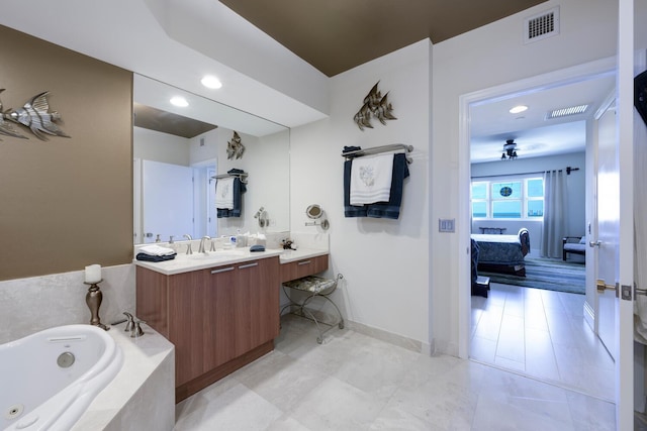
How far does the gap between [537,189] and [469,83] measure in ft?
21.6

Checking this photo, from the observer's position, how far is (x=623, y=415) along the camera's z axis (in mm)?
1022

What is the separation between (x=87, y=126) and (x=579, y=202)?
8.88 m

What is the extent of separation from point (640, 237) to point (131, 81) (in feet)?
10.6

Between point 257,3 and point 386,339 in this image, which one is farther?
point 386,339

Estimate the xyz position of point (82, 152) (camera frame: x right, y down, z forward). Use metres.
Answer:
(-1.54, -0.40, 1.68)

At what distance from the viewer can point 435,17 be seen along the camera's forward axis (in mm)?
1932

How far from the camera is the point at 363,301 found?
2598 millimetres

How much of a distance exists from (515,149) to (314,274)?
5.59 m

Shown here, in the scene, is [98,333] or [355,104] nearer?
[98,333]

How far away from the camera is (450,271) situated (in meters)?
2.19

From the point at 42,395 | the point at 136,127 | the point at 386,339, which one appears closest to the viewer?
the point at 42,395

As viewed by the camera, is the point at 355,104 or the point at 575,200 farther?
the point at 575,200

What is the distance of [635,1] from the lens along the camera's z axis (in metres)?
1.50

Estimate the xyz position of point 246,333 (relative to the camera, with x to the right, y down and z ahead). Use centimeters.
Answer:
(-59, 90, 200)

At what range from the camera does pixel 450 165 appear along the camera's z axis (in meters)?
2.16

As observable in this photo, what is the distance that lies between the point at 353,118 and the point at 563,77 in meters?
1.56

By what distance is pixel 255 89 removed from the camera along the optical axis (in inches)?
86.2

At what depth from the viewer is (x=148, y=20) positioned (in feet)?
4.70

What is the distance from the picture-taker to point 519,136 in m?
4.89

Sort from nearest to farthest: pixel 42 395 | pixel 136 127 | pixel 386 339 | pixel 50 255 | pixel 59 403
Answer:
pixel 59 403
pixel 42 395
pixel 50 255
pixel 136 127
pixel 386 339

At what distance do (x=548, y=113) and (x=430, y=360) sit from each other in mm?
3507

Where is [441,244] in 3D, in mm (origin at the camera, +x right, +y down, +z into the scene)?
(993, 247, 2227)
